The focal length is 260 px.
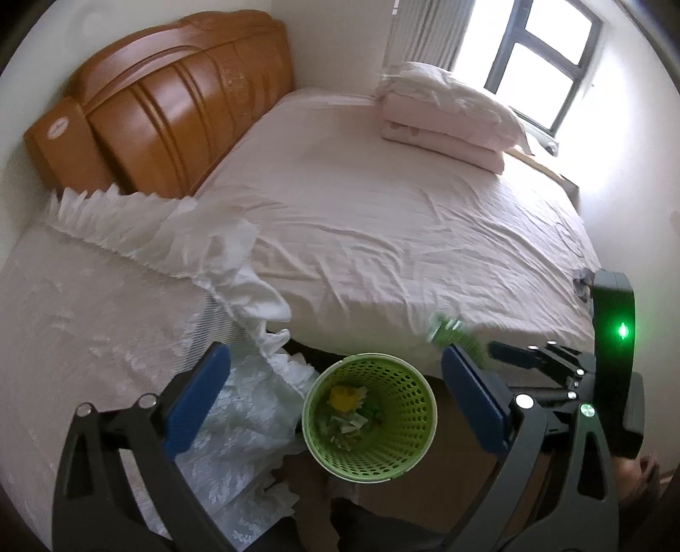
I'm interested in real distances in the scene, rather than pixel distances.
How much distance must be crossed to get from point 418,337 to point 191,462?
0.52 m

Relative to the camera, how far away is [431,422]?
43.9cm

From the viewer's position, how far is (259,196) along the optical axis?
0.75 meters

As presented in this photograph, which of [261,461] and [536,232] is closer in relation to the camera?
[261,461]

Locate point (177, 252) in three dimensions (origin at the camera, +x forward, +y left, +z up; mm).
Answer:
(239, 165, 25)

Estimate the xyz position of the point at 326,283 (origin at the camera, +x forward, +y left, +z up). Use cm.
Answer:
(61.3, 2.0, -1.4)

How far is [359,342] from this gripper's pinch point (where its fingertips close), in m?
0.48

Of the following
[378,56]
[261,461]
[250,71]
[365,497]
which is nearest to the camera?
[261,461]

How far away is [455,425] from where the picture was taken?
0.88 metres

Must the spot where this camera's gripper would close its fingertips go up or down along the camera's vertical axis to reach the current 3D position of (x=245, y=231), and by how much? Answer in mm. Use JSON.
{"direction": "up", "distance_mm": 85}

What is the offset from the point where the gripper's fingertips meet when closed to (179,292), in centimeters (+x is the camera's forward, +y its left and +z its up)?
(9.4, 15.3, 1.9)

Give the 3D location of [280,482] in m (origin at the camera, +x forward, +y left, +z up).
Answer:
(0.659, 0.182, -0.684)

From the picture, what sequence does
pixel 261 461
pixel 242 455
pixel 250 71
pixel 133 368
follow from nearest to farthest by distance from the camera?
1. pixel 133 368
2. pixel 242 455
3. pixel 261 461
4. pixel 250 71

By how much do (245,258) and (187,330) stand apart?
0.10 m

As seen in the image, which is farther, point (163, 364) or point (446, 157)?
point (446, 157)

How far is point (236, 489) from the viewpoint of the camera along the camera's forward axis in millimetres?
322

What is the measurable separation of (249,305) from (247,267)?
0.145 ft

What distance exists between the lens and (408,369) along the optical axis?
0.49 m

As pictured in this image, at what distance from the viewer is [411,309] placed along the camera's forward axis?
59.4cm

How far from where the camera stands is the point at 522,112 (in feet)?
5.32

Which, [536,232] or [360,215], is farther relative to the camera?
[536,232]

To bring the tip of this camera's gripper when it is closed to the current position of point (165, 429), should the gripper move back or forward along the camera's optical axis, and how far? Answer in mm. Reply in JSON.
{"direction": "back", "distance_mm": 69}

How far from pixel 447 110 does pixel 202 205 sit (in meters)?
1.01

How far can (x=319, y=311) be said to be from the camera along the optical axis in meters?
0.59

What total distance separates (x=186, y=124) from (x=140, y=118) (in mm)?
179

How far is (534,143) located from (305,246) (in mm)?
2211

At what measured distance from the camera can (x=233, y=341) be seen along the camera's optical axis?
28.1 cm
